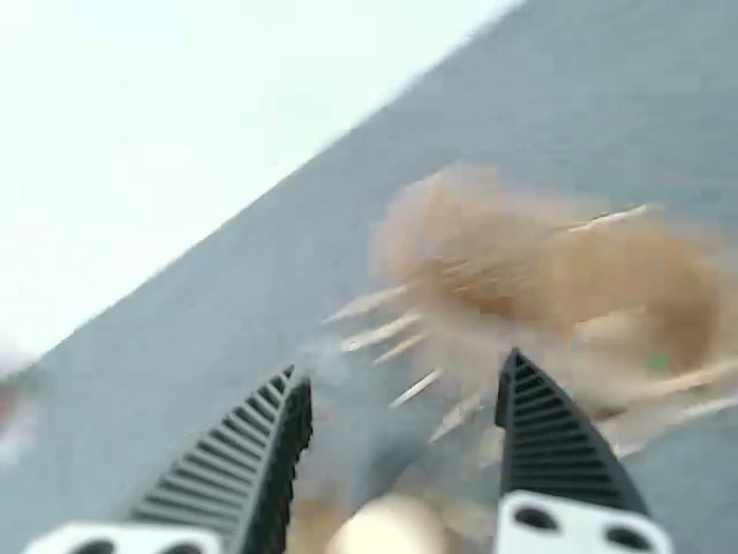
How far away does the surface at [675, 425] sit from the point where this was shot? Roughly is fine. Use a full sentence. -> From the look of it, the surface at [675, 425] is 325 mm from the camera.
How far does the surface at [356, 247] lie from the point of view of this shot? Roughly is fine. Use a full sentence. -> The z-distance from the camera to the surface at [356, 247] is 407 mm.
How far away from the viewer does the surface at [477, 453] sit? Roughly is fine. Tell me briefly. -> The surface at [477, 453] is at a depth of 335 mm.
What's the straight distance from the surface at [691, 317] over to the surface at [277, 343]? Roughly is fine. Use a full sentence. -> The estimated distance from the surface at [277, 343] to the surface at [691, 317] is 284 mm.
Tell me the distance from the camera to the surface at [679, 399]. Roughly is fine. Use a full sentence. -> The surface at [679, 399] appears at a camera distance of 331 mm.
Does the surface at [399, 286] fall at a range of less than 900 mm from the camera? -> yes
